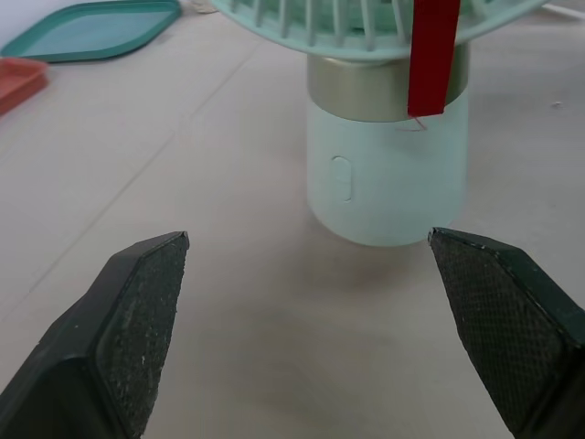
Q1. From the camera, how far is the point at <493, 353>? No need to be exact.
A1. 7cm.

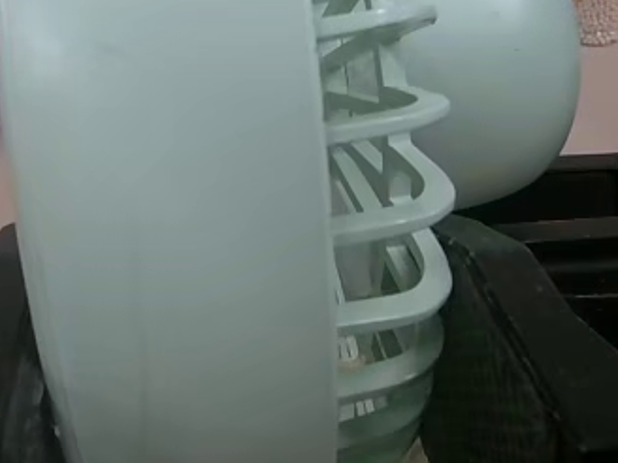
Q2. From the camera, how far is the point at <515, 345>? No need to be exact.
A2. 7cm.

